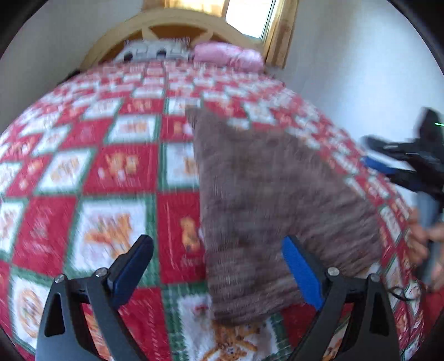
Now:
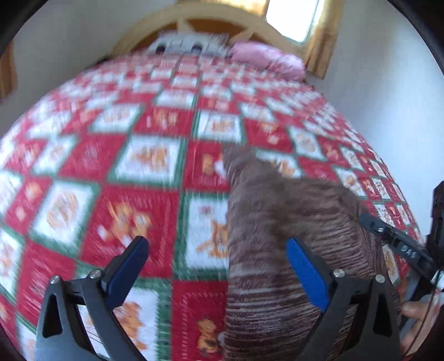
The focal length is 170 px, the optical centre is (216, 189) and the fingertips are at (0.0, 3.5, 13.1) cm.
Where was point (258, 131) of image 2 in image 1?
[218, 109]
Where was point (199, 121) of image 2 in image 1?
[168, 105]
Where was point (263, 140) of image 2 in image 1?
[222, 115]
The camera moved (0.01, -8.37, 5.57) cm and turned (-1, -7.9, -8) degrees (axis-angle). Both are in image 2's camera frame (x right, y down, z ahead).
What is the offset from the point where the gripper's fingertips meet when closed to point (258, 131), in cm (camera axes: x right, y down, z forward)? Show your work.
In image 1: (218, 109)
Lens distortion: too large to triangulate
Depth ≈ 31.0 cm
Right of the camera ≈ 8.2 cm
Down from the camera ≈ -11.2 cm
Offset = (right, down, depth) − fingertips = (8.2, -11.2, 31.0) − (0.0, 3.5, 13.1) = (8.2, -14.7, 17.9) cm
Would the fingertips close on that exact spot? no
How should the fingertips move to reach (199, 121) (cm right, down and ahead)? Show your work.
In image 1: (168, 105)
Lens distortion: too large to triangulate
Depth ≈ 29.2 cm
Right of the camera ≈ -3.2 cm
Down from the camera ≈ -12.3 cm
Offset = (right, down, depth) − fingertips = (-3.2, -12.3, 29.2) − (0.0, 3.5, 13.1) = (-3.2, -15.8, 16.1) cm
Would the fingertips close on that exact spot? no
